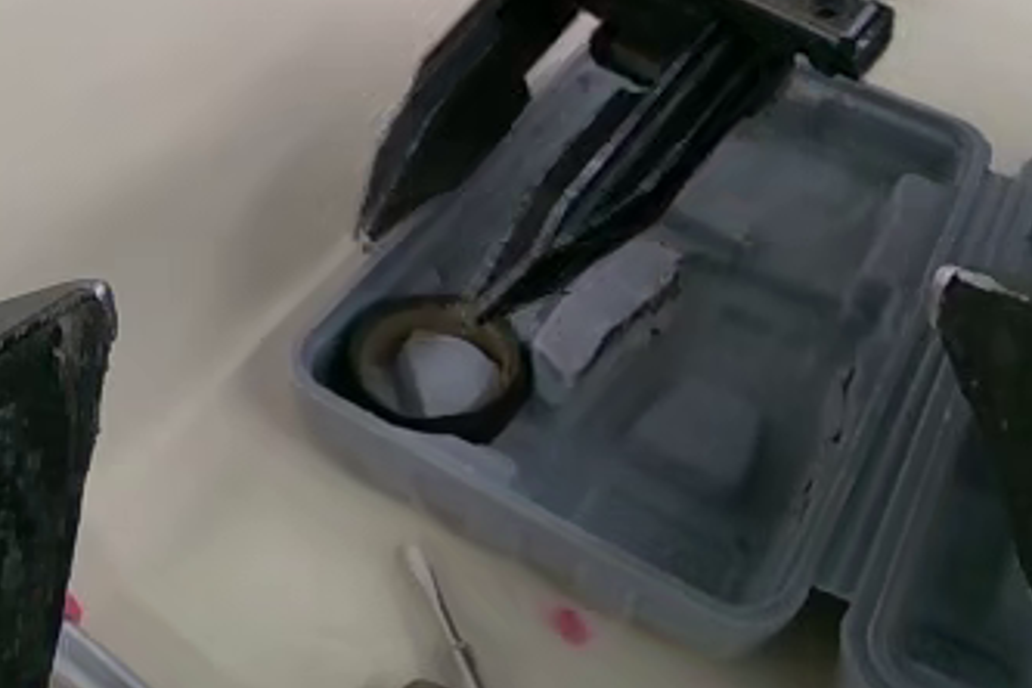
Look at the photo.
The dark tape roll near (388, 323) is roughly 0.044 m across.
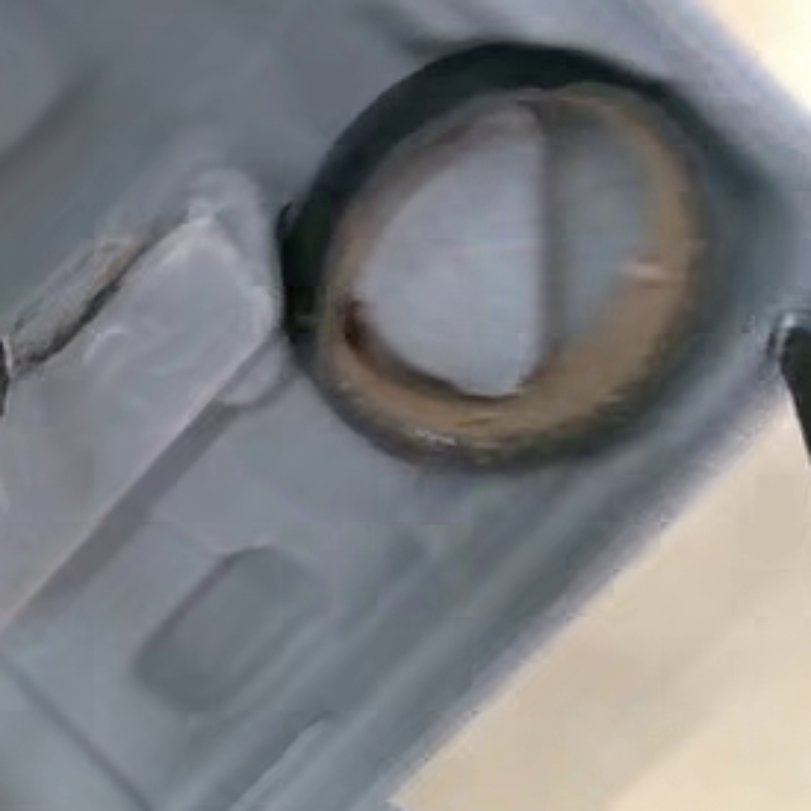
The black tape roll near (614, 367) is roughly 0.042 m across.
